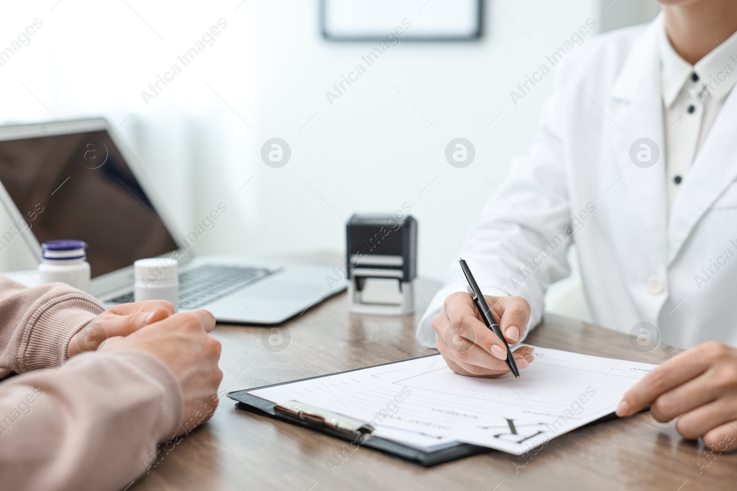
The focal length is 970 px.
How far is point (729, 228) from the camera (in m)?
1.126
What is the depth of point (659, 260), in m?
1.169
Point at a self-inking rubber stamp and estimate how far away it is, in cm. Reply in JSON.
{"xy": [381, 260], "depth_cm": 108.3}
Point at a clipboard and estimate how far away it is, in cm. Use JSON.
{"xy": [347, 425], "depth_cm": 72.5}
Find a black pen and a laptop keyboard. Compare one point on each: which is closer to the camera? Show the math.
Black pen: at (486, 314), depth ≈ 85.2 cm
Laptop keyboard: at (209, 283), depth ≈ 118.1 cm
Compare the depths: 85.2 < 118.1
Answer: black pen
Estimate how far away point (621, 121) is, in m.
1.223
